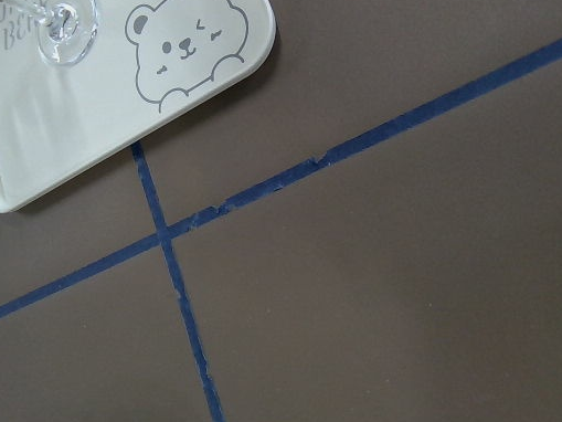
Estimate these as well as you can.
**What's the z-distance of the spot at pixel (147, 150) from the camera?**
0.39 meters

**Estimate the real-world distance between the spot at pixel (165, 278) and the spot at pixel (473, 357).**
0.21 meters

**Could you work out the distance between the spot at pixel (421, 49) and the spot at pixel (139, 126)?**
0.21 meters

